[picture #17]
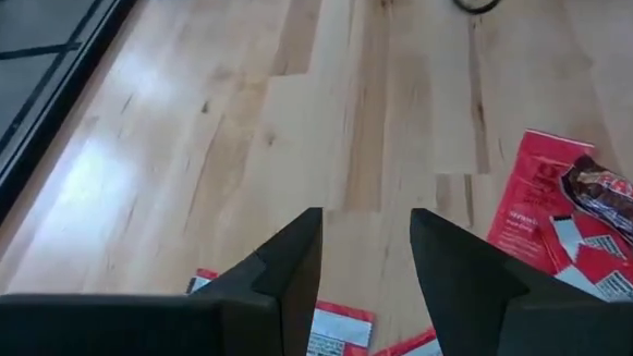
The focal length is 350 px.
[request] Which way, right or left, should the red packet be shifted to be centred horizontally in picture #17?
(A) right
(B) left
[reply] (B) left
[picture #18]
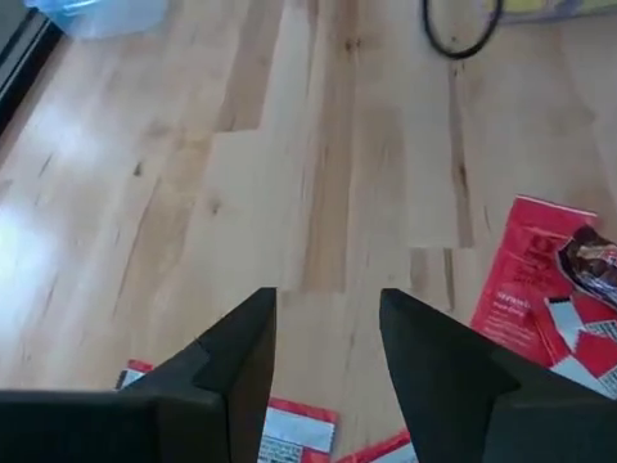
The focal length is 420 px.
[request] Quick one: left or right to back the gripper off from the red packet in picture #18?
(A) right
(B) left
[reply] (B) left
